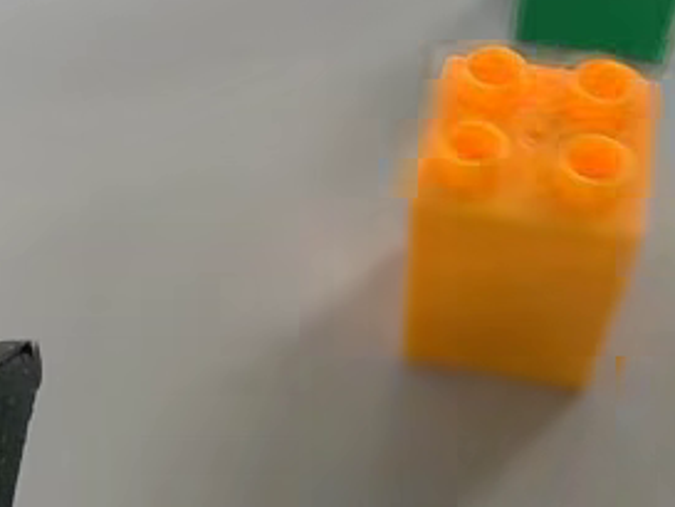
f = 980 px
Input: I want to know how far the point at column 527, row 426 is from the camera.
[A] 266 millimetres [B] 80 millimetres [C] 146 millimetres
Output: [C] 146 millimetres
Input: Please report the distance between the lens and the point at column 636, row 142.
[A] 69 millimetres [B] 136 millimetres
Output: [B] 136 millimetres
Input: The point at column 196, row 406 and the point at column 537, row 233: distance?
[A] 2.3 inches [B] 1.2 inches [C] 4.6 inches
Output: [A] 2.3 inches
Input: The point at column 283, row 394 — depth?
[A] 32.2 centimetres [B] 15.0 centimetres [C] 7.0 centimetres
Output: [B] 15.0 centimetres
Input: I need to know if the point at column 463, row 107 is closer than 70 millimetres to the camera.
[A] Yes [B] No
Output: [B] No
